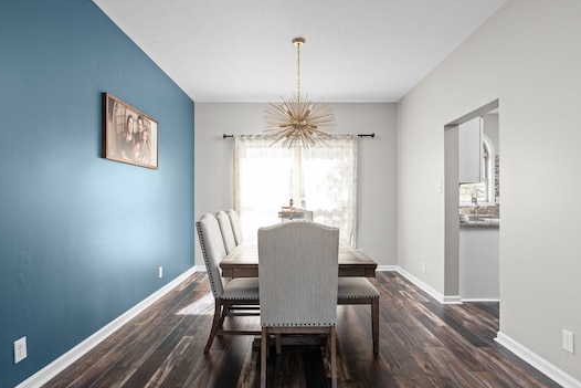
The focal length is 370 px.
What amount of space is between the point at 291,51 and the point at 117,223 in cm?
236

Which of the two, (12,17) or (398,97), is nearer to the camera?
(12,17)

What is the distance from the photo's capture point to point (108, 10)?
3.04 meters

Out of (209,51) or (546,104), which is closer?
(546,104)

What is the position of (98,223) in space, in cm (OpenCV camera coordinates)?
(-152, 24, 295)

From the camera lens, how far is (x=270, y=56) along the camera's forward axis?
12.9 ft

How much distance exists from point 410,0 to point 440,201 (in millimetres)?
2161

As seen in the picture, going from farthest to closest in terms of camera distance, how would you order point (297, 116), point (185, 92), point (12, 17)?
point (185, 92), point (297, 116), point (12, 17)

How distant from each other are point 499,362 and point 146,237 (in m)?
3.36

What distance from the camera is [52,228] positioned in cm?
239

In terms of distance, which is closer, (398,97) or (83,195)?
(83,195)

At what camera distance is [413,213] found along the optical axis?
496 cm

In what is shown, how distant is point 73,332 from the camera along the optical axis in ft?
8.44

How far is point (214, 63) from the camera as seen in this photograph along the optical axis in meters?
4.15

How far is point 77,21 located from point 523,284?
3720 mm

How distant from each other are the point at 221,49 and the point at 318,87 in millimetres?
1648

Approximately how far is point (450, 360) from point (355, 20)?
277 cm

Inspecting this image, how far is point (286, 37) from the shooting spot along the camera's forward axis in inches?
136

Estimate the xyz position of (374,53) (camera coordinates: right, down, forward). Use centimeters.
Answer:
(89, -147, 383)

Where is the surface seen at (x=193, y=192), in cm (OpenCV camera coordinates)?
(-150, -1, 576)

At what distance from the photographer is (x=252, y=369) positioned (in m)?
2.39

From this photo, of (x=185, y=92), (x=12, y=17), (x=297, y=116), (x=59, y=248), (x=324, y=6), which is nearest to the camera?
(x=12, y=17)

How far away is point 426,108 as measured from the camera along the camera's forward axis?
4505 mm
